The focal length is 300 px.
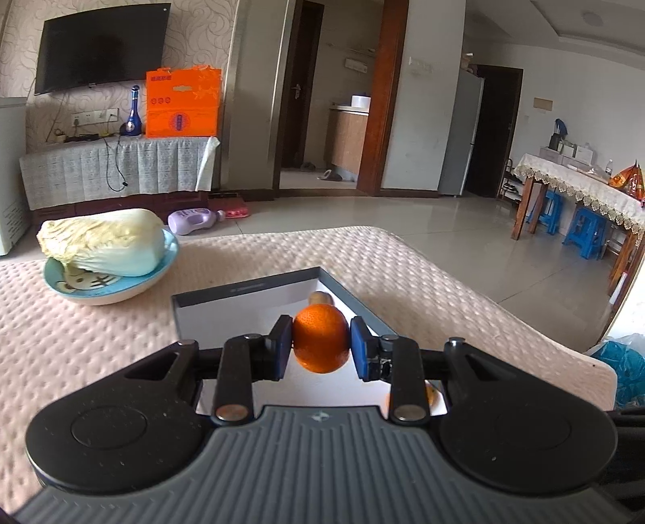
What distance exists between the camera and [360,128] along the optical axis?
293.2 centimetres

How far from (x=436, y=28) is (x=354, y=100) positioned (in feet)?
4.101

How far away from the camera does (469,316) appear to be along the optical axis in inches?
14.41

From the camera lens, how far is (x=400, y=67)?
87.40 inches

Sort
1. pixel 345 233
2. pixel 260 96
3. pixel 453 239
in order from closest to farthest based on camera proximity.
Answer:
1. pixel 345 233
2. pixel 260 96
3. pixel 453 239

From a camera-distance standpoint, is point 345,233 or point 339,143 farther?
point 339,143

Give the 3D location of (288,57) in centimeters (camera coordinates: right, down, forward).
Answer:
(-23.1, -137.9, 180.0)

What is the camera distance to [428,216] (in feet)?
8.314

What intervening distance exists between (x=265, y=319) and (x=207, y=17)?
82.80 inches

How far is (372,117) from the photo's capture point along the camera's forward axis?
2.539 metres

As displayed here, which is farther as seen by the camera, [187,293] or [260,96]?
[260,96]

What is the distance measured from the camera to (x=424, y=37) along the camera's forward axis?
2.148m

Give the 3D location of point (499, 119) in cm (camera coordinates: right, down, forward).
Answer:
(251.4, -188.2, 341.7)

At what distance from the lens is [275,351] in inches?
4.26

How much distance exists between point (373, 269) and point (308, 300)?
161 millimetres

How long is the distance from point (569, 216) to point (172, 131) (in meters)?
3.954

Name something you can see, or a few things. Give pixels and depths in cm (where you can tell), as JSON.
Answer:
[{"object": "white tray", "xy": [225, 318], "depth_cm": 29.8}, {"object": "pink quilted tabletop", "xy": [80, 346], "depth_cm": 22.4}, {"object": "blue plate", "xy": [113, 288]}, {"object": "napa cabbage", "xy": [105, 242], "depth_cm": 29.6}]

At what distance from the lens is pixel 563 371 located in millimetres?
260
